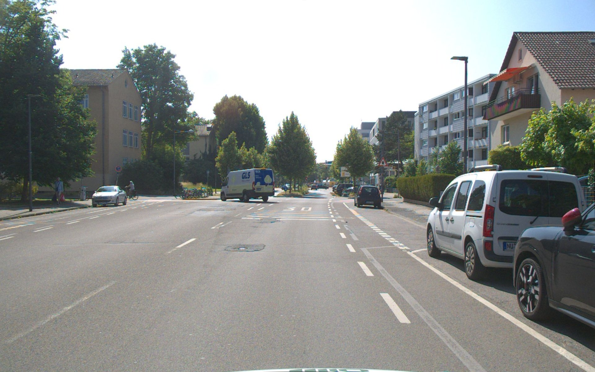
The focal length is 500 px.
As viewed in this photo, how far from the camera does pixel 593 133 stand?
1347 centimetres

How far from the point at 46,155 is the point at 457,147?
148 feet

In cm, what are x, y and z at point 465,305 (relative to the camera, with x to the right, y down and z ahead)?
(212, 152, 651)

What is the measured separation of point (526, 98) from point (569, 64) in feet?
10.2

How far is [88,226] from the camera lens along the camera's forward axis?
57.9 ft

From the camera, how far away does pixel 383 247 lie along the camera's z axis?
12.3 meters

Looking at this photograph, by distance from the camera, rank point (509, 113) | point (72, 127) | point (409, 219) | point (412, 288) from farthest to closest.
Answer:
point (72, 127), point (509, 113), point (409, 219), point (412, 288)

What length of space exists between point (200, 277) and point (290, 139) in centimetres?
5358

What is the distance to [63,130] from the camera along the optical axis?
36.5 m

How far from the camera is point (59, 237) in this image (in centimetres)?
1425

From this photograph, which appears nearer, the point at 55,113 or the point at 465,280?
the point at 465,280

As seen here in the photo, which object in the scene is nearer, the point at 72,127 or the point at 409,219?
the point at 409,219

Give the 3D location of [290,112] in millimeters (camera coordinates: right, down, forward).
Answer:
(-1448, -8365, 62776)

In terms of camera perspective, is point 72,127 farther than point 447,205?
Yes

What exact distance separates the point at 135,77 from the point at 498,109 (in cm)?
5460

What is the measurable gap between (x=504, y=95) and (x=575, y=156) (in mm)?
25682

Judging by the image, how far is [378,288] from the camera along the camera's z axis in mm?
7483

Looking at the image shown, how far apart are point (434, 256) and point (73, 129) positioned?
1314 inches

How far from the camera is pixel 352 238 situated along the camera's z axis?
564 inches

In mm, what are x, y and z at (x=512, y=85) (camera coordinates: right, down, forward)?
(15884, -7010, 37799)

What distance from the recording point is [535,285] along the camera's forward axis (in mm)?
5813

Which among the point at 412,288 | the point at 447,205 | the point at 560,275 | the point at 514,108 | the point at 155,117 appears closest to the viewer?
the point at 560,275

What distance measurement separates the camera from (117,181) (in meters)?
60.0
